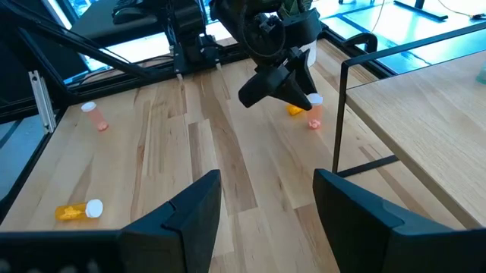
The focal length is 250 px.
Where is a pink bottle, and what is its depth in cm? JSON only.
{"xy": [89, 109], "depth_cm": 50.8}
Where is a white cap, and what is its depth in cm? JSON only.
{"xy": [95, 205], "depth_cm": 36.7}
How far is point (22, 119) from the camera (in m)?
0.633
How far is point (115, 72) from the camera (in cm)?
71.6
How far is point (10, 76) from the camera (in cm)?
64.2
